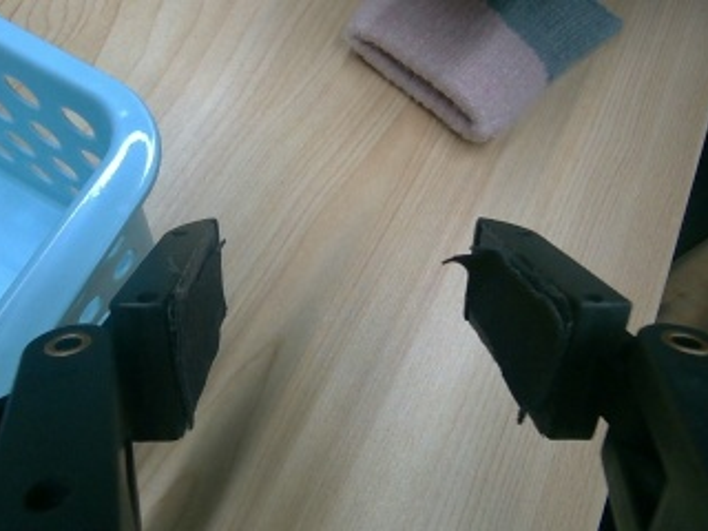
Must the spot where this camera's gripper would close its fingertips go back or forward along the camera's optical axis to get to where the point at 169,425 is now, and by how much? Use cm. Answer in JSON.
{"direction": "back", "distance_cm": 3.1}

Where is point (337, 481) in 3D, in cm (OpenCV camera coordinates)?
(-0.6, 6.9, 15.3)

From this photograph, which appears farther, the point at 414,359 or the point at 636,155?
the point at 636,155

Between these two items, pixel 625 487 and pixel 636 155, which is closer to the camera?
pixel 625 487

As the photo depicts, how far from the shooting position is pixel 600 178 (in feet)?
0.718

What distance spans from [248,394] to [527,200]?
0.450 ft

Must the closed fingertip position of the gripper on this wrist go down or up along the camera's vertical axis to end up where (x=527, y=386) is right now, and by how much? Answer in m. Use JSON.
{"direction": "down", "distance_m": 0.026}

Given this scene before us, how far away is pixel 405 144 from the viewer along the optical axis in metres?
0.203

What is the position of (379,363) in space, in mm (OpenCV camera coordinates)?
(8, 34, 169)

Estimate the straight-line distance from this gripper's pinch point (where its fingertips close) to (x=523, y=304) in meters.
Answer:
0.041

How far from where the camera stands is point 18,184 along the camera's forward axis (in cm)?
16.0

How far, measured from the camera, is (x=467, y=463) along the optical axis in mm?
165

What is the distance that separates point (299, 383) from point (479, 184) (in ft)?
0.360

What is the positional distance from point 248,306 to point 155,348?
3.66 inches

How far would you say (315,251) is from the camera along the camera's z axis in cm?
17.8

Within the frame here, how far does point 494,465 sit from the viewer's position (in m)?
0.167

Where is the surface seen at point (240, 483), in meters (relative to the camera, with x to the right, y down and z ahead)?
(-0.036, 0.068, 0.147)

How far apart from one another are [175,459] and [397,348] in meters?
0.082

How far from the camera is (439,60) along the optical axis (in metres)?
0.195

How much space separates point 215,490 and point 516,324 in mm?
108

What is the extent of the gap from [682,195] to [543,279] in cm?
18.5

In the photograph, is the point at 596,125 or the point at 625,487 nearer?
the point at 625,487

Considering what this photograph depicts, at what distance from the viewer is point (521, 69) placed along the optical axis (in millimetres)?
209

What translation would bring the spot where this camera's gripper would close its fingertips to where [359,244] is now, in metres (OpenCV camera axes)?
(0.006, -0.003, 0.075)

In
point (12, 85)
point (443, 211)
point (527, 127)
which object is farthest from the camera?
point (527, 127)

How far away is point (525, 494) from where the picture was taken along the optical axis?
0.166m

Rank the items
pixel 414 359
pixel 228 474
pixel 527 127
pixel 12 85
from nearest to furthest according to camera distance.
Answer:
1. pixel 12 85
2. pixel 228 474
3. pixel 414 359
4. pixel 527 127
